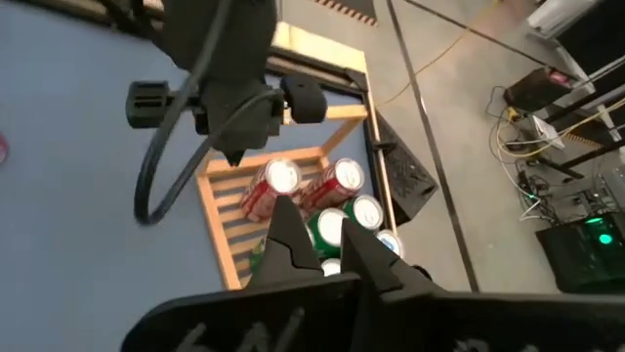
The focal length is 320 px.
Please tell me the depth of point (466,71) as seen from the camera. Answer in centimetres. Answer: 303.9 cm
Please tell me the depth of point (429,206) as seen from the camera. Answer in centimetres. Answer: 203.7 cm
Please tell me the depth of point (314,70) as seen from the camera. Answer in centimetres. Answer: 75.1 cm
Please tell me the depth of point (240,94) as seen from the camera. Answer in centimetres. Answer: 25.2 cm
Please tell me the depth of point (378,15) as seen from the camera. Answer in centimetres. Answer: 271.8 cm
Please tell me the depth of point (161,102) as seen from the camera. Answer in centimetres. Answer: 27.5 cm
